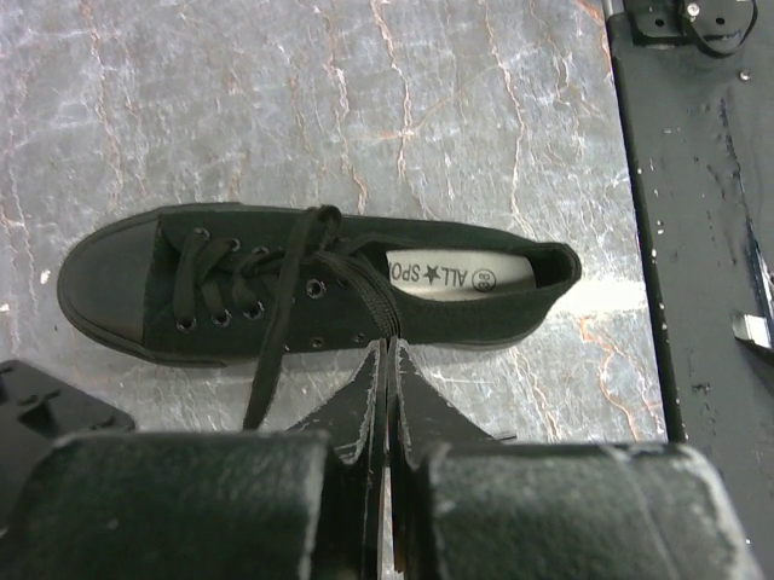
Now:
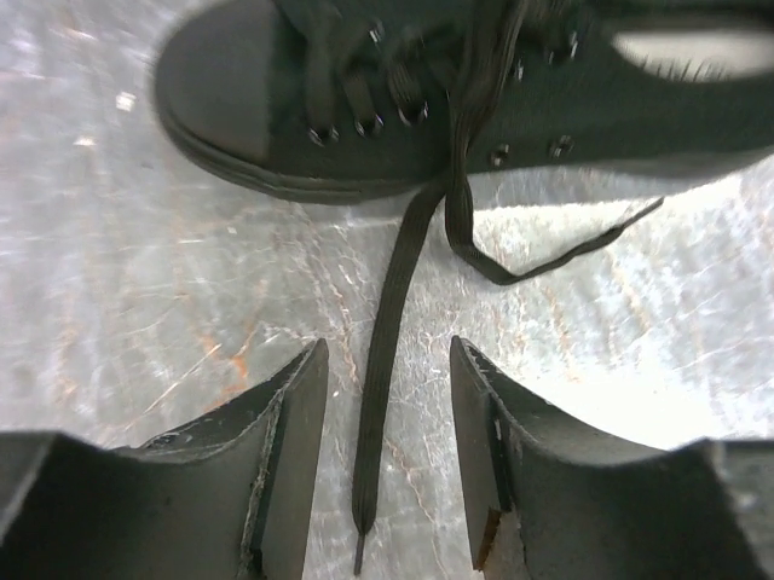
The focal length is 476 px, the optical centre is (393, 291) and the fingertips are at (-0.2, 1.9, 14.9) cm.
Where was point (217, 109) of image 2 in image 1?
[106, 302]
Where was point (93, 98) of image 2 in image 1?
[20, 273]
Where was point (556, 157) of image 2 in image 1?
[358, 344]
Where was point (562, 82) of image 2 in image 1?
[352, 299]
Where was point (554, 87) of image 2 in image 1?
[346, 302]
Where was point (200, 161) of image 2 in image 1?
[91, 337]
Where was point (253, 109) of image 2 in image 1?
[134, 303]
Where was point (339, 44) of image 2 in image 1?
[203, 260]
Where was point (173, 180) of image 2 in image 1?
[76, 343]
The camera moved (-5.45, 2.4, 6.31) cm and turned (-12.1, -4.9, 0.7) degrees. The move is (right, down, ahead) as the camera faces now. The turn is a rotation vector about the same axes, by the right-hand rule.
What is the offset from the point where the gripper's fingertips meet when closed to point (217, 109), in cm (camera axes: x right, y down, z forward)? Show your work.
In image 1: (106, 302)
Lens distortion: small
Corrected for the turn = (106, 302) rotated by (12.1, 4.9, -0.7) degrees = (154, 205)
Disparity in y = 205 - 109 = 96 px
Pixels from centre = 205 - 291 = -86 px
Depth = (focal length · move down - pixels from centre · move ahead) / disparity = (476 · 2.4 - (-86) · 6.31) / 96 = (1142.4 - (-542.66)) / 96 = 1685.06 / 96 = 17.6 cm
Right of the camera ≈ -6.6 cm
Down from the camera ≈ -6.8 cm
Offset = (right, down, depth) - fingertips = (-6.6, -6.8, 17.6) - (-0.2, 1.9, 14.9) = (-6.4, -8.7, 2.7) cm
Is that point where the fingertips would close? no
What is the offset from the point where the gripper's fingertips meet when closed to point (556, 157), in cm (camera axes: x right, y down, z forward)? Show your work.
In image 1: (358, 344)
Lens distortion: small
Corrected for the turn = (358, 344) rotated by (12.1, 4.9, -0.7) degrees = (399, 243)
Disparity in x = 399 - 556 = -157 px
Pixels from centre = 399 - 393 = 6 px
Depth = (focal length · move right - pixels from centre · move ahead) / disparity = (476 · (-5.45) - 6 · 6.31) / (-157) = (-2594.2 - 37.86) / (-157) = -2632.06 / (-157) = 16.8 cm
Right of the camera = (x - centre x) · depth / focal length = (556 - 393) · 16.8 / 476 = 5.8 cm
Down from the camera = (y - centre y) · depth / focal length = (157 - 291) · 16.8 / 476 = -4.7 cm
Offset = (right, down, depth) - fingertips = (5.8, -4.7, 16.8) - (-0.2, 1.9, 14.9) = (6.0, -6.6, 1.9) cm
Is that point where the fingertips would close? no
